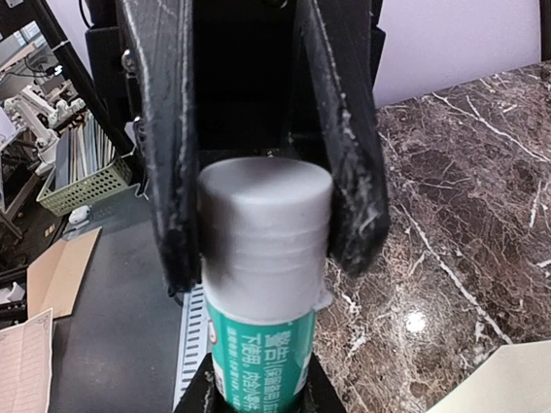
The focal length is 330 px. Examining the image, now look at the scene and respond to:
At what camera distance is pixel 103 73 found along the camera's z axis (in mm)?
100

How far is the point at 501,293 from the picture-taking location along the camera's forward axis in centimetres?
28.3

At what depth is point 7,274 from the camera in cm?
62.5

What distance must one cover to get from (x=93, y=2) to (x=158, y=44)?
2.14 inches

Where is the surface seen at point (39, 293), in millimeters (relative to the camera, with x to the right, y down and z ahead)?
(-460, 176, 524)

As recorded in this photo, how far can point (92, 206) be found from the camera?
72.7 centimetres

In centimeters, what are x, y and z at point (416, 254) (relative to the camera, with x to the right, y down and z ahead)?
(16.3, 5.5, 36.0)

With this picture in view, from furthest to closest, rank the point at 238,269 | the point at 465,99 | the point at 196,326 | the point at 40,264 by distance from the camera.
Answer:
the point at 40,264
the point at 465,99
the point at 196,326
the point at 238,269

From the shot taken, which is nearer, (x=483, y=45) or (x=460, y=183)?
(x=460, y=183)

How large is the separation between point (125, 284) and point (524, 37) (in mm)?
963

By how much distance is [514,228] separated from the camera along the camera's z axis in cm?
32.5

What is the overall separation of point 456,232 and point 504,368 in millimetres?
172

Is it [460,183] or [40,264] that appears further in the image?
[40,264]

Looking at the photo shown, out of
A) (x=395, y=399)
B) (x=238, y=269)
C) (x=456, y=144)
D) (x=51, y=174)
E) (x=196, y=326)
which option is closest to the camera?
(x=238, y=269)

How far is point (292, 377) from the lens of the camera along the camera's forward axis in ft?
0.228

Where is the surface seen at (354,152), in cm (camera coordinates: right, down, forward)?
(1.2, -0.9, 5.1)

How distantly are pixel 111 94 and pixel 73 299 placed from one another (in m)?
0.531

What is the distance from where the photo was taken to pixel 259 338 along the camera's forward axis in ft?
0.202

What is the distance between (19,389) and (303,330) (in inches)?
22.79

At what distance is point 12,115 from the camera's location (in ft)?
9.714

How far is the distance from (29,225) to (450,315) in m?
3.607

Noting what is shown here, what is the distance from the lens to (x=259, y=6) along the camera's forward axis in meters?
0.083

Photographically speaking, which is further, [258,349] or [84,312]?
[84,312]
